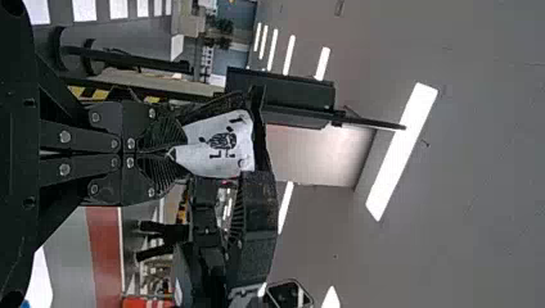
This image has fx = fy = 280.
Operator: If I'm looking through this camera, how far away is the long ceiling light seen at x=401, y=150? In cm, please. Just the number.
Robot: 234.5
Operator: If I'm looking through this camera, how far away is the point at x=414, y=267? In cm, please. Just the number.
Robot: 206.3
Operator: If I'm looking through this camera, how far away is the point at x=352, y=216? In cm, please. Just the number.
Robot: 297.8
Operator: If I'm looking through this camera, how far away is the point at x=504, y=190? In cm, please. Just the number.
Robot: 149.5
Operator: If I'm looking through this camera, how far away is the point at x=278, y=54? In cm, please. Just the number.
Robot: 731.0
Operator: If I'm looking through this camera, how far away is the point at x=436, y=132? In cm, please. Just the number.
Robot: 200.0
